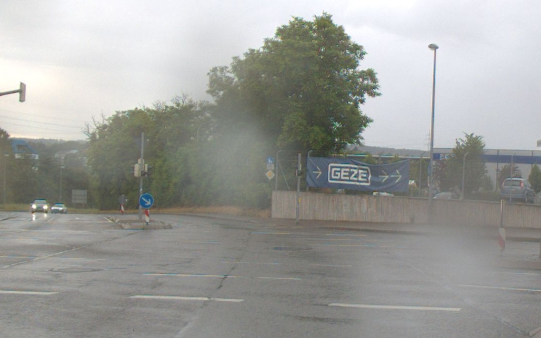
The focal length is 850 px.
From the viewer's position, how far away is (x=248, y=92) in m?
51.3

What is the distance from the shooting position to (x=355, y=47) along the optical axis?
50085mm

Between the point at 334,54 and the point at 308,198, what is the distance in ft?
27.1

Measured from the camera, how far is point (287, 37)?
49.3m

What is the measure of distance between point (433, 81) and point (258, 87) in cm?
1523

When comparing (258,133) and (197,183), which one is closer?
(258,133)

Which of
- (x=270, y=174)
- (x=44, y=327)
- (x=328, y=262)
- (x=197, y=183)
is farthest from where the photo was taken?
(x=197, y=183)

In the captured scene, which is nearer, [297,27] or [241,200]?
[297,27]

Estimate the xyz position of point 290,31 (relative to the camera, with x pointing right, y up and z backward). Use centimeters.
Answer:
(119, 755, -4927)

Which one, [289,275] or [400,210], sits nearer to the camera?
[289,275]

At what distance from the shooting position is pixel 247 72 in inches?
2088

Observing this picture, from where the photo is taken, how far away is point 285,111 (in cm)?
5048

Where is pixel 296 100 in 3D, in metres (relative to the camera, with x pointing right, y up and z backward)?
(1.51, 3.81, -49.75)

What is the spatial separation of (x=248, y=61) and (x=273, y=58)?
9433 mm

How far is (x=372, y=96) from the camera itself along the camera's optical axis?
5037 centimetres

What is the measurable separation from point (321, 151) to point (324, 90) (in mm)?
3577

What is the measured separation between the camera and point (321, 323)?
9.90 metres

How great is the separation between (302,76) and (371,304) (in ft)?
119

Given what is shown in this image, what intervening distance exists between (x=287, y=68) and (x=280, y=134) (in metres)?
6.37

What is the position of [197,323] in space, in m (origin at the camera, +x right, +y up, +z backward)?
(-0.85, -1.71, -10.01)

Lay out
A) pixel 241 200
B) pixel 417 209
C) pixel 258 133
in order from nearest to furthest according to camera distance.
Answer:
pixel 417 209, pixel 258 133, pixel 241 200

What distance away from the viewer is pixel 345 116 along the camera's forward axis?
5005 centimetres

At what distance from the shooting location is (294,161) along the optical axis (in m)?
48.0
